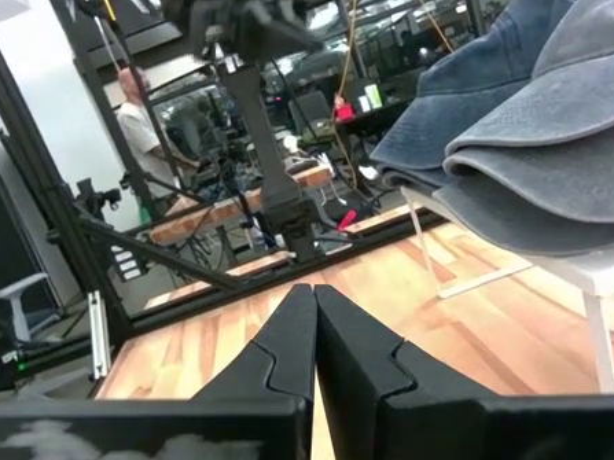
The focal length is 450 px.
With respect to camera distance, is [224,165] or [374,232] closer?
[374,232]

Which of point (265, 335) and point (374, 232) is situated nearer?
point (265, 335)

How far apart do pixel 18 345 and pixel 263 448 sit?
974 mm

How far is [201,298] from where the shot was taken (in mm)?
834

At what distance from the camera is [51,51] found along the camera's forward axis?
10.403 feet

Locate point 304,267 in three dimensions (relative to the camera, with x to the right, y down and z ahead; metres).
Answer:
(-0.006, 0.066, 0.802)

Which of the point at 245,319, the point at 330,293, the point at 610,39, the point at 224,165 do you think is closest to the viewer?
the point at 330,293

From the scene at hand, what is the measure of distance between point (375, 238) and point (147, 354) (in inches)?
17.40

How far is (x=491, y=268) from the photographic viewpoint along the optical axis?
0.61 meters

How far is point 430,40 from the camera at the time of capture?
4.31m

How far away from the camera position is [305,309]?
8.9 cm

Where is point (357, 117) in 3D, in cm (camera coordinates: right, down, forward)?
(48.8, -109.7, 440.6)

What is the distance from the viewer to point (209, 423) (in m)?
0.03

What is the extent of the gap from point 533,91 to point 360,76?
433.7 cm

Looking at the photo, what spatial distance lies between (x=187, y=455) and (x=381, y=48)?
468.2 cm

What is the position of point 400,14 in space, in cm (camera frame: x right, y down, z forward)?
(87.1, -202.7, 426.1)

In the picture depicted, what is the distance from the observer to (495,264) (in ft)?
2.01

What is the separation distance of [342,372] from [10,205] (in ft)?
12.70

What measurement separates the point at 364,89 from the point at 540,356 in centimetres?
421.5

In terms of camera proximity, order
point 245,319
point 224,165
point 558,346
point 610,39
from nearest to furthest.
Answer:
point 610,39
point 558,346
point 245,319
point 224,165

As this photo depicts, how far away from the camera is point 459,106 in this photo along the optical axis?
0.40 meters

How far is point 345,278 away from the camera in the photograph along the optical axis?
2.415ft
